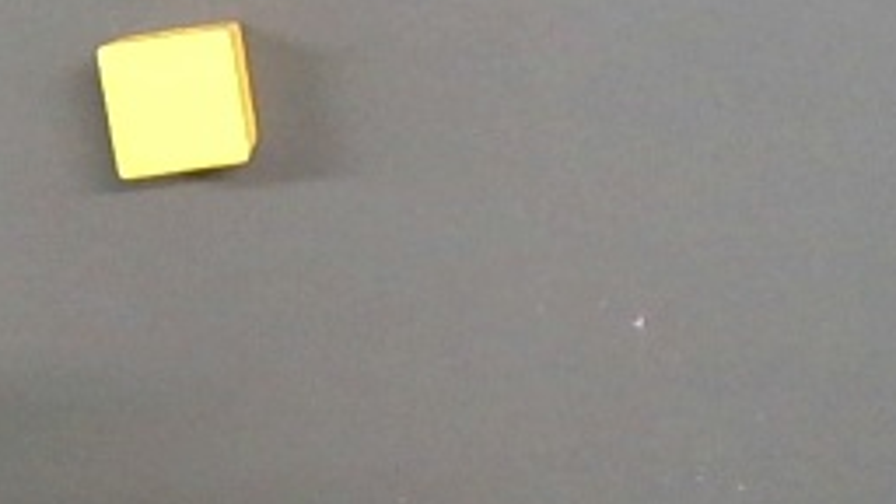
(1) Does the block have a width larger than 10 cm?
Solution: no
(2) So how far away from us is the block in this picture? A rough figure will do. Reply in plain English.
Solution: Estimated at 50 cm.
